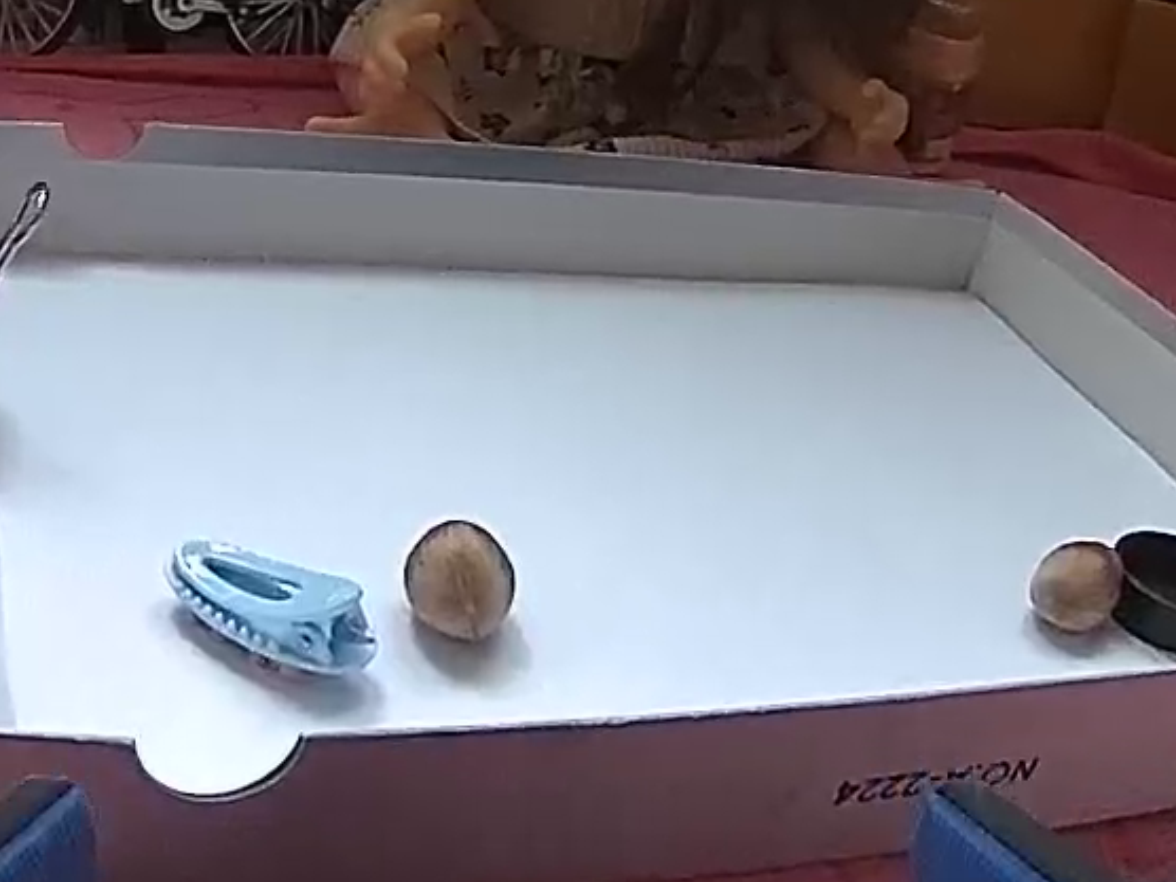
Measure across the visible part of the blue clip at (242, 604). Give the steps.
Actual size: about 3.6 cm
Edge pixels: (169, 583), (376, 643)
Size in pixels = sqrt((376 - 169)^2 + (643 - 583)^2) = 216 px
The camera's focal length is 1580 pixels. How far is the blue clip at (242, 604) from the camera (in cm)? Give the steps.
Depth = focal length * actual size / size in pixels = 1580 * 3.6 / 216 = 26.3 cm
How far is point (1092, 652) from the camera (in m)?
0.30
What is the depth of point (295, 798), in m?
0.20
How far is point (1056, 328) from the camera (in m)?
0.43
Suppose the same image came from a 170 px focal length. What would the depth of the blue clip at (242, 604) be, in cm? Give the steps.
Depth = focal length * actual size / size in pixels = 170 * 3.6 / 216 = 2.8 cm
